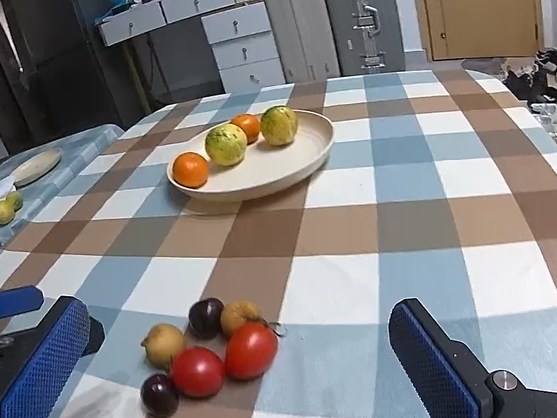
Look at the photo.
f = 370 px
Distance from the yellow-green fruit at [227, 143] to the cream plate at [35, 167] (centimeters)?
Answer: 82.0 cm
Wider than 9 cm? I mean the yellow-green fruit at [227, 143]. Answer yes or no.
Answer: no
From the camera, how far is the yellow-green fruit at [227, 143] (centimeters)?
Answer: 41.2 cm
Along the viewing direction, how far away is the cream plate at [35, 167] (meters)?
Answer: 0.972 m
